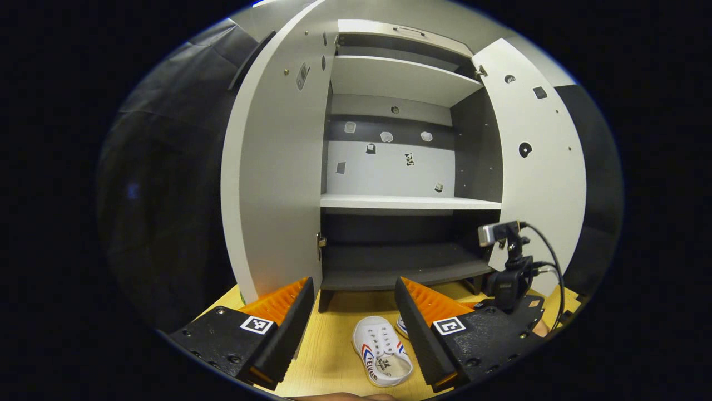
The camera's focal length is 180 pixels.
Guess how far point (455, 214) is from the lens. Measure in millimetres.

586 millimetres

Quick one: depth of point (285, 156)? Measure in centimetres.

14.6 centimetres

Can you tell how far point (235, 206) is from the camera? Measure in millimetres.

83 millimetres

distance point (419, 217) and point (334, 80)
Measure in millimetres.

613 millimetres

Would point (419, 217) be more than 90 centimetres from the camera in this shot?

nope

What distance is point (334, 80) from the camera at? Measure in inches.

18.0 inches

